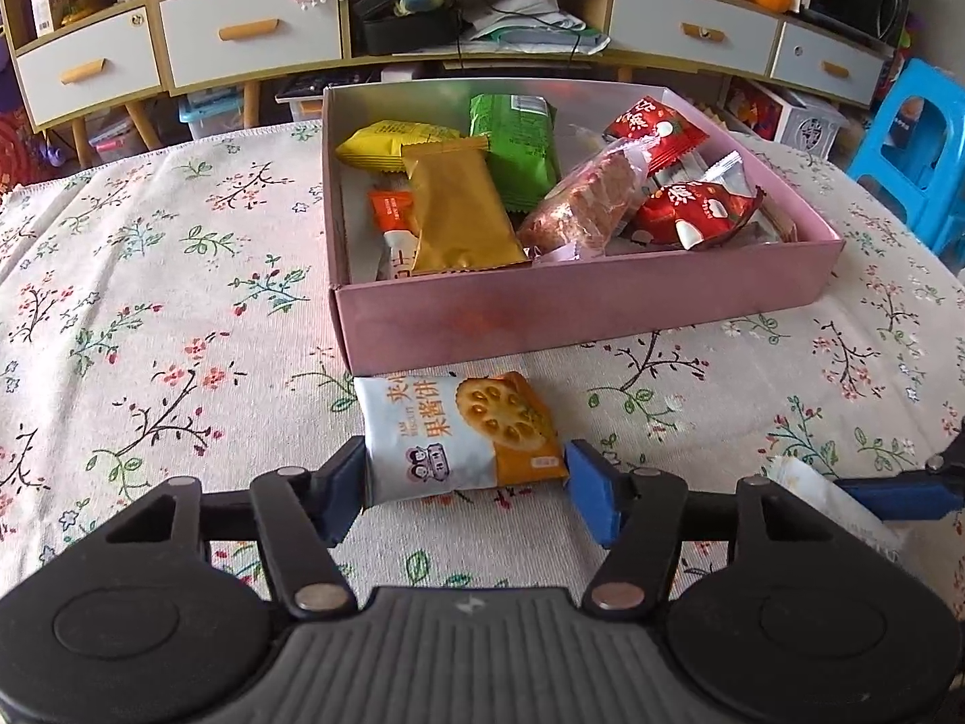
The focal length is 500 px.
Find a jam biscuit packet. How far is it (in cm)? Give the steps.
Location: (433, 433)
Endpoints: (455, 376), (466, 489)
Size in pixels = √((466 − 455)² + (489 − 376)²) = 114 px
Physical size ≈ 3.4 cm
Depth = focal length × physical size / size in pixels = 500 × 3.4 / 114 = 14.9 cm
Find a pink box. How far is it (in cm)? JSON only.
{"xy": [429, 321], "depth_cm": 17.6}
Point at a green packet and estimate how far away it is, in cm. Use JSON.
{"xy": [515, 122], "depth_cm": 25.0}
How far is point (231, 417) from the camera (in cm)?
17.4
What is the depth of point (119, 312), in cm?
20.7
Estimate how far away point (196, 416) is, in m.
0.173
